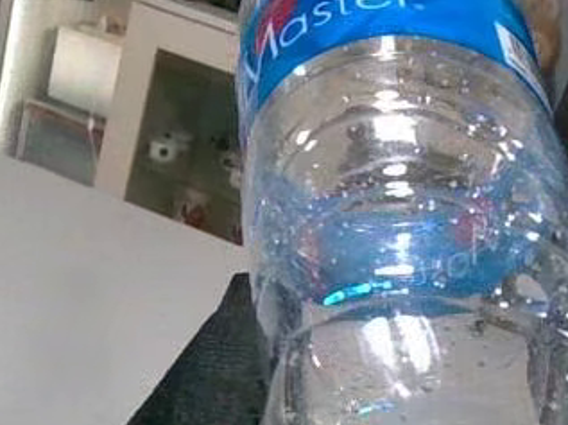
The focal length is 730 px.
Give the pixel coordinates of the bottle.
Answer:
(423, 364)

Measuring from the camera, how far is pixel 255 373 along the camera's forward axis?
0.237ft

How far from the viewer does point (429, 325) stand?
70 millimetres

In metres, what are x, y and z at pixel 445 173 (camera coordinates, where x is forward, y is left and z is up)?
(0.085, -0.019, 0.005)

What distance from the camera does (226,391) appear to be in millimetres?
69

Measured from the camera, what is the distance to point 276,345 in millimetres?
74

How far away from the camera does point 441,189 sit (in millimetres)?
83

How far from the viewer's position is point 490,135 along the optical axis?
9.0 centimetres

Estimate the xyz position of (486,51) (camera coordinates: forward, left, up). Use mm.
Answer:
(96, -27, 22)

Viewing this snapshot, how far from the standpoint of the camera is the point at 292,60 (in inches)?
3.87

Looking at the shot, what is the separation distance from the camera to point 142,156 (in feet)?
4.013
